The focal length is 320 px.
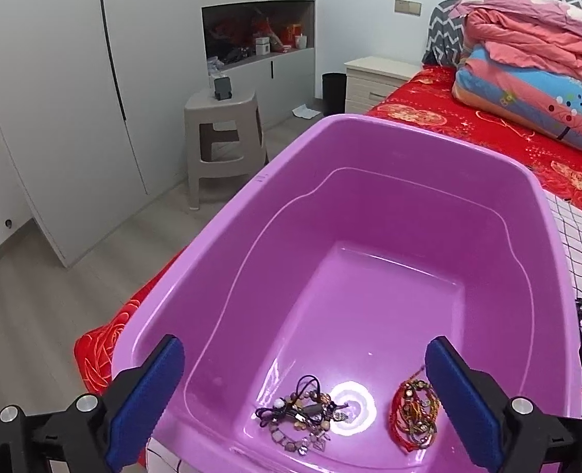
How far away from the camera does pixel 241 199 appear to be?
0.229 m

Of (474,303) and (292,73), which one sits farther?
(292,73)

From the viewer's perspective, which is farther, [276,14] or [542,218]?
[276,14]

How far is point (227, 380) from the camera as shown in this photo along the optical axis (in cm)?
24.4

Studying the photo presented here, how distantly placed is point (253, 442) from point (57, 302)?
1192mm

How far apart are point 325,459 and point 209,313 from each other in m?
0.185

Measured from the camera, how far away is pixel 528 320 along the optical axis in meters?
0.187

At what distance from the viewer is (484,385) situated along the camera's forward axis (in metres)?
0.072

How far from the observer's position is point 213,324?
214 millimetres

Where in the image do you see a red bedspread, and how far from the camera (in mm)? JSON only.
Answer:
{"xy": [563, 154], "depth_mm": 764}

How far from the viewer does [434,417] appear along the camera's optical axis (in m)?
0.258

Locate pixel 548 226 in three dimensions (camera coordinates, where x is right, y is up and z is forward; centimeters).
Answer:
(21.6, 1.1, 20.1)

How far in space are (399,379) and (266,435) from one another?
15.1 cm

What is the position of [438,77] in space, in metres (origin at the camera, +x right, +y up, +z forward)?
(0.705, 0.787, 1.280)

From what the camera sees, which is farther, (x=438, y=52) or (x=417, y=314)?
(x=438, y=52)

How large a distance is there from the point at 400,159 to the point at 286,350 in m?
0.253

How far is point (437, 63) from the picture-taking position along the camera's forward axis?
4.873 feet

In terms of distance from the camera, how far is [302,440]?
256 mm

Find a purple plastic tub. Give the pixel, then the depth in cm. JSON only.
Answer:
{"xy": [223, 237], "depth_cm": 20.8}
